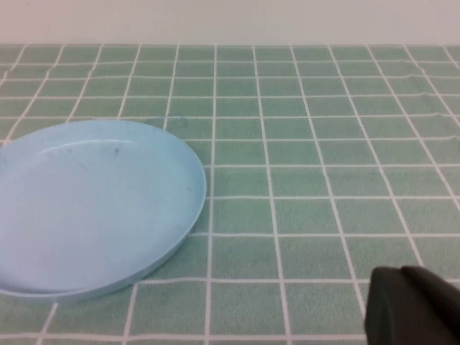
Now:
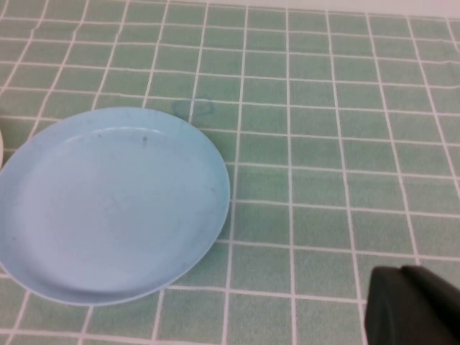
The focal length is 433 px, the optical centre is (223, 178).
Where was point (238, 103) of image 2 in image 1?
[212, 117]
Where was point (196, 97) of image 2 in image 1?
[169, 115]
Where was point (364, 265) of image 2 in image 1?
[354, 247]
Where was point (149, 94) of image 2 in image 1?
[122, 115]
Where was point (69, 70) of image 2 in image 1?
[41, 100]
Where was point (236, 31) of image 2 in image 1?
[206, 63]
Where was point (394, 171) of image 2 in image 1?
[374, 163]
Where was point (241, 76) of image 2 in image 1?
[213, 97]
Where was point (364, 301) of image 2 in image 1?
[360, 281]
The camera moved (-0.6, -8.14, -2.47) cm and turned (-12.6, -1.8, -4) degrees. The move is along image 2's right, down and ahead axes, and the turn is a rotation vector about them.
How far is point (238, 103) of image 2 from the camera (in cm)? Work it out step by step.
Same point in image 1: (212, 117)
Lens distortion: small
Without the rotation = (212, 117) rotated by (12.6, 1.8, 4) degrees = (233, 15)
Shift in y = 15 − 103 = -88 px
Pixels from centre = 15 − 178 = -163 px
Depth = (focal length × move down − pixels from centre × move ahead) / shift = (433 × (-8.14) − (-163) × (-2.47)) / (-88) = (-3524.62 − 402.61) / (-88) = -3927.23 / (-88) = 44.6 cm
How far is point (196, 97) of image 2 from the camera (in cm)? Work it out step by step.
Same point in image 1: (169, 115)
Lens distortion: small
Without the rotation = (169, 115) rotated by (12.6, 1.8, 4) degrees = (188, 10)
Shift in y = 10 − 97 = -87 px
Pixels from centre = 10 − 178 = -168 px
Depth = (focal length × move down − pixels from centre × move ahead) / shift = (433 × (-8.14) − (-168) × (-2.47)) / (-87) = (-3524.62 − 414.96) / (-87) = -3939.58 / (-87) = 45.3 cm
